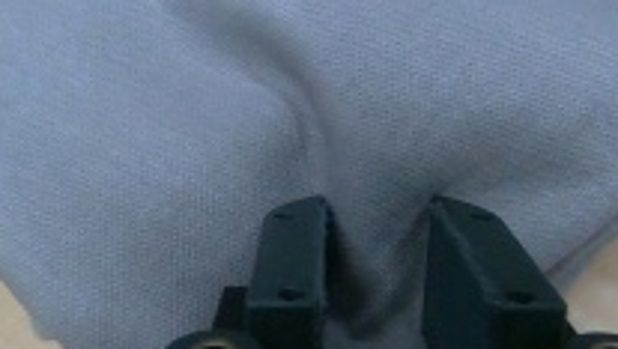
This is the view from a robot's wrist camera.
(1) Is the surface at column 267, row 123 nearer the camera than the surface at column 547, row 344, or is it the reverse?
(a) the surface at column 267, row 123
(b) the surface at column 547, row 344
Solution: b
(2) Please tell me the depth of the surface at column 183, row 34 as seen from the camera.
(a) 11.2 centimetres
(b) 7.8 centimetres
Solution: a
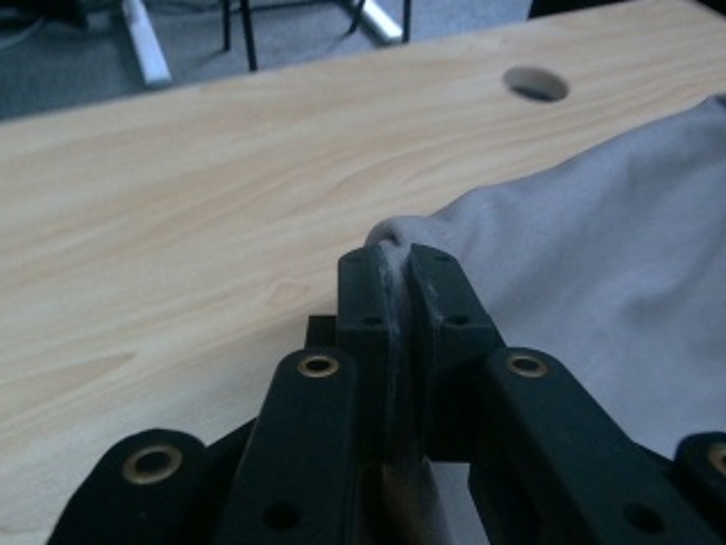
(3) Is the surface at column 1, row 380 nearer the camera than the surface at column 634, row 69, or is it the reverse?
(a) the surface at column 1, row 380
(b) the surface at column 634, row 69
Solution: a
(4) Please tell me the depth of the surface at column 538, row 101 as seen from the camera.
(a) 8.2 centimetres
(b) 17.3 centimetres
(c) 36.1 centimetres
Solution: c
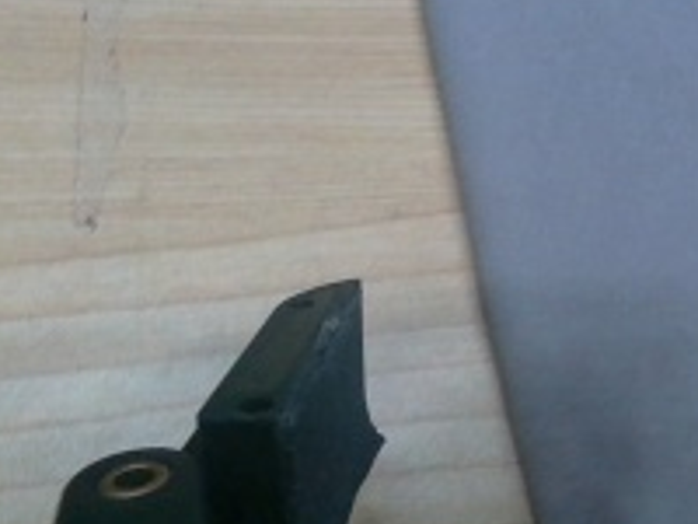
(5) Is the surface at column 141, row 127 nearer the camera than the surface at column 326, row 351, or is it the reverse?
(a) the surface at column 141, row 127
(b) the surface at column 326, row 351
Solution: b
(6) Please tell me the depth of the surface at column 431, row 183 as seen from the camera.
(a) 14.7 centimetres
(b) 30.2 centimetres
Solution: a
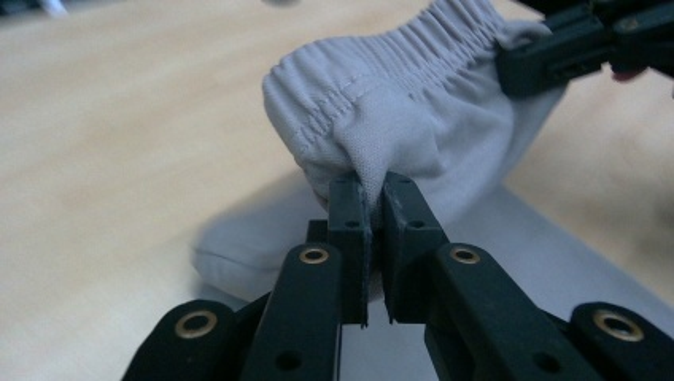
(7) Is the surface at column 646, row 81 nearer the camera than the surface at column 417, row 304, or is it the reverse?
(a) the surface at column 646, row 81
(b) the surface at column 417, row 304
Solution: b
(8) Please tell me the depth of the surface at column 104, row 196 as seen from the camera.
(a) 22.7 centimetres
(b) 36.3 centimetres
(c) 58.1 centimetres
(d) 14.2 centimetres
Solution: a
